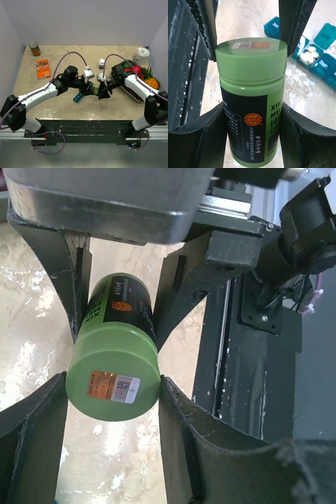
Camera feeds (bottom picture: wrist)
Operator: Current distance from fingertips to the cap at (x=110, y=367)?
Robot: 1.7 centimeters
